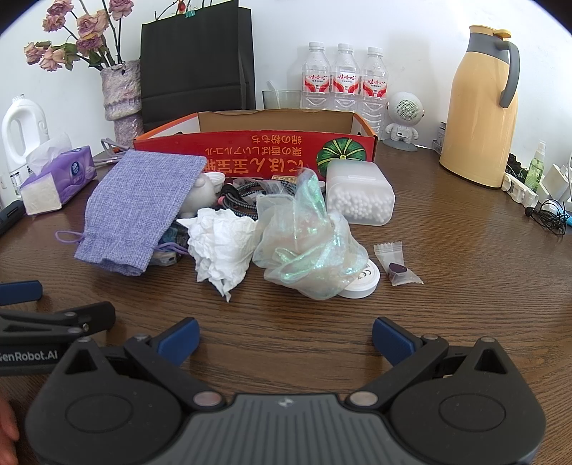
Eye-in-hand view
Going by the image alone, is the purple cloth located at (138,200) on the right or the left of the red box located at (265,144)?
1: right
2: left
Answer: 2
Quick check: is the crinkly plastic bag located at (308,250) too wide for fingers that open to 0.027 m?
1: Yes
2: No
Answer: 1
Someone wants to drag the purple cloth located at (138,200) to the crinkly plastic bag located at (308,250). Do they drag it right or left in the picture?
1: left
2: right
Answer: 2
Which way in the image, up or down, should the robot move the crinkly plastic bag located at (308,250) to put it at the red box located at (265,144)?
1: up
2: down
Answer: 1
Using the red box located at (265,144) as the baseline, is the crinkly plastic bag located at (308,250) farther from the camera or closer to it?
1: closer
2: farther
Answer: 1
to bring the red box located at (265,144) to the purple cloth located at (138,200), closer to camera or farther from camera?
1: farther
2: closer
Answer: 2
